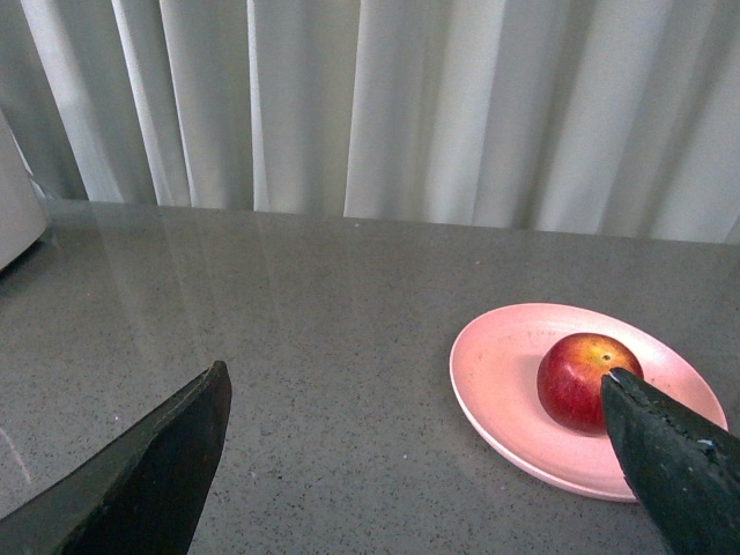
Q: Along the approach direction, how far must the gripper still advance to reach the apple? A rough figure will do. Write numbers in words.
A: two hundred three millimetres
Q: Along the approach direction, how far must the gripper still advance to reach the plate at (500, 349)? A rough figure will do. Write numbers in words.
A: two hundred ninety-two millimetres
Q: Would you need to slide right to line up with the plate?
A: yes
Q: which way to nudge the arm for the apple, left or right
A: right
